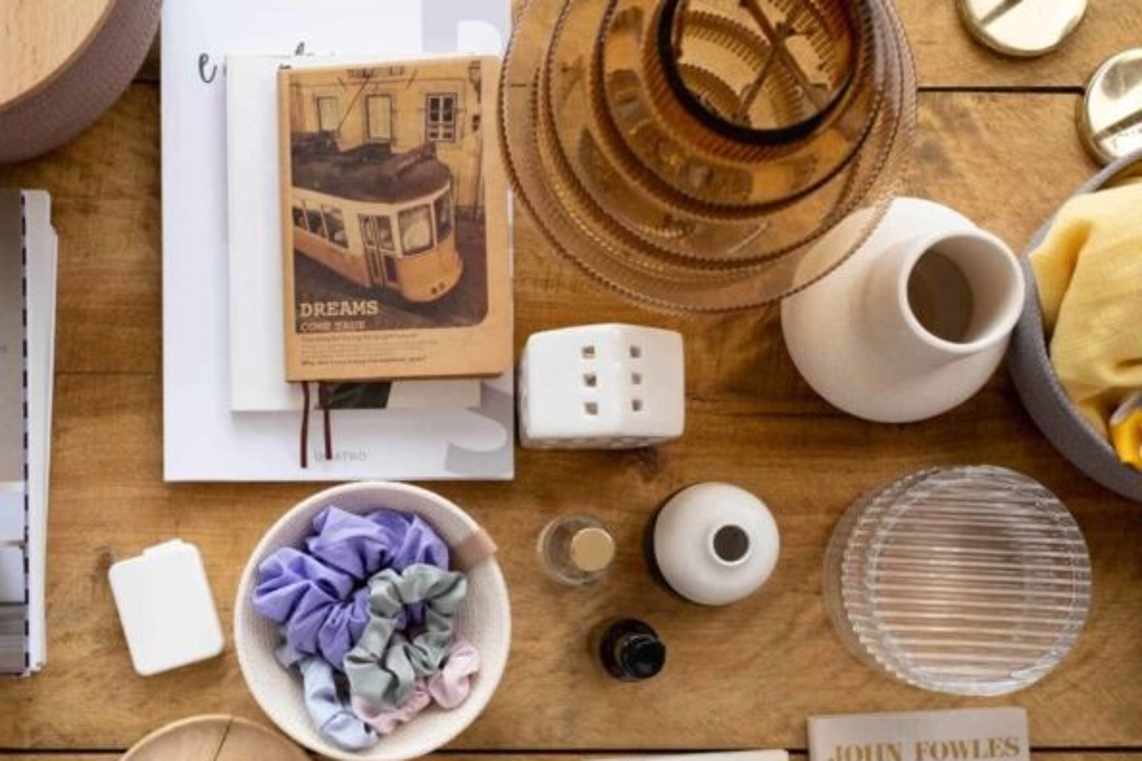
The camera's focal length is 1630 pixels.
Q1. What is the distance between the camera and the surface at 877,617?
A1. It's about 86.2 centimetres away.

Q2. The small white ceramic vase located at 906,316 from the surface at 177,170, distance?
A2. Around 38.6 centimetres.

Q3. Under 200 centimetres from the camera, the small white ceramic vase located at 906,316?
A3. yes

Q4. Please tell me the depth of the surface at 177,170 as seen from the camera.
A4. It's 88.0 centimetres away.

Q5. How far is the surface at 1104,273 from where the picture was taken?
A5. 82.2 centimetres from the camera.

